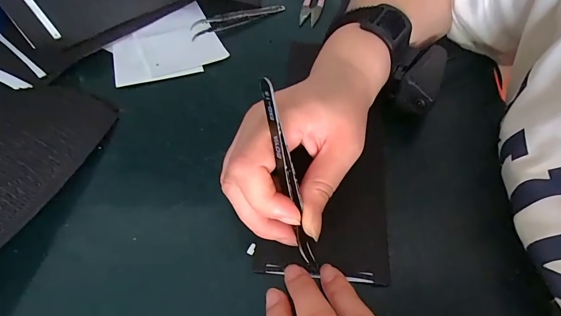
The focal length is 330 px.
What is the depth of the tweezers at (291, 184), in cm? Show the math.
Edges: (260, 83), (309, 267)
Real span parallel to the image plane ≈ 10.4 cm
Span in pixels = √((309 − 260)² + (267 − 83)²) = 190 px
Depth = focal length × real span ÷ span in pixels = 330 × 10.4 ÷ 190 = 18.1 cm
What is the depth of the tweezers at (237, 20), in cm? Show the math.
Edges: (192, 31), (281, 5)
Real span parallel to the image plane ≈ 10.0 cm
Span in pixels = √((281 − 192)² + (31 − 5)²) = 93 px
Depth = focal length × real span ÷ span in pixels = 330 × 10.0 ÷ 93 = 35.5 cm
